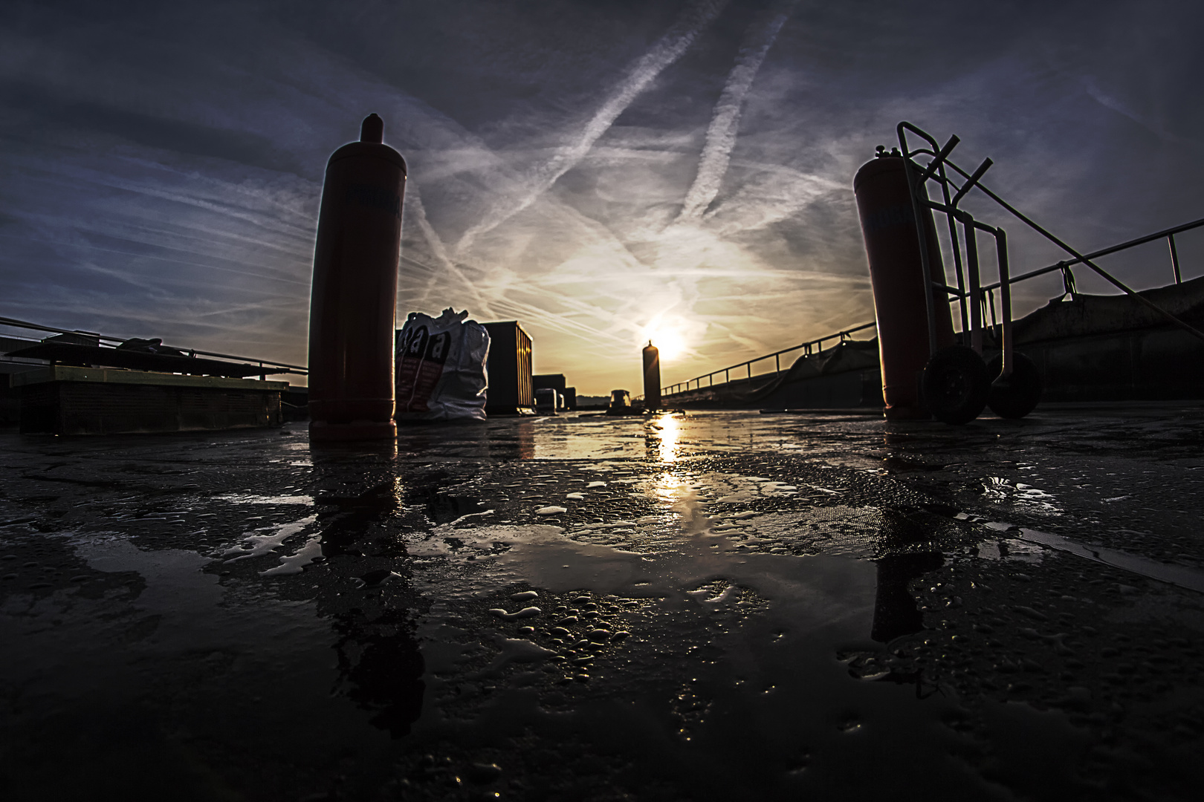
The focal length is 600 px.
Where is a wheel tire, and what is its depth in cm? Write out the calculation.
Pixel: (956, 385)
Edges: (955, 425), (957, 345)
Span in the image = √((957 − 955)² + (425 − 345)²) = 80 px
Physical span ≈ 35.2 cm
Distance = focal length × physical span / span in the image = 600 × 35.2 / 80 = 264.0 cm
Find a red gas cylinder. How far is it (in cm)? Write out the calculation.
Pixel: (355, 290)
Edges: (345, 439), (370, 114)
Span in the image = √((370 − 345)² + (439 − 114)²) = 326 px
Physical span ≈ 146.3 cm
Distance = focal length × physical span / span in the image = 600 × 146.3 / 326 = 269.3 cm
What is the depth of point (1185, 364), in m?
3.927
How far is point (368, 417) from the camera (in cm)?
269.4
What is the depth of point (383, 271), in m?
2.724
